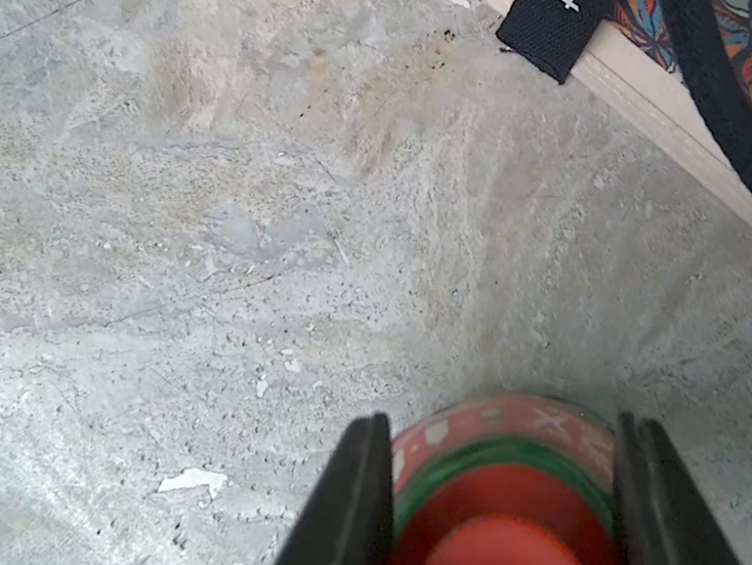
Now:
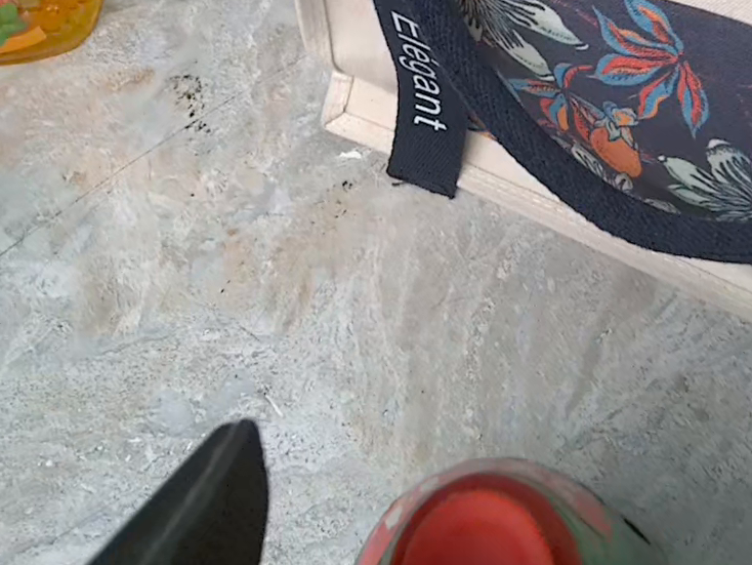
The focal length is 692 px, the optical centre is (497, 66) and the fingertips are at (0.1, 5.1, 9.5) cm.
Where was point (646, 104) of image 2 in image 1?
out of view
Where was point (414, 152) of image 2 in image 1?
[533, 23]
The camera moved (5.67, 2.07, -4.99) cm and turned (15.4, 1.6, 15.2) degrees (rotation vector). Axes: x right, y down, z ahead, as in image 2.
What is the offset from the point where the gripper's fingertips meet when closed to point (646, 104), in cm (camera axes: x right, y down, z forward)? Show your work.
Match in image 1: out of view, so can't triangulate
Estimated depth ≈ 25.7 cm
Right of the camera = (x - centre x) · depth / focal length = (646 - 497) · 25.7 / 692 = 5.5 cm
Down from the camera = (y - centre y) · depth / focal length = (104 - 66) · 25.7 / 692 = 1.4 cm
From the fingertips = (right, down, depth) - fingertips = (5.5, 1.4, 25.7) - (0.1, 5.1, 9.5) = (5.4, -3.7, 16.2) cm
Between the fingers? no
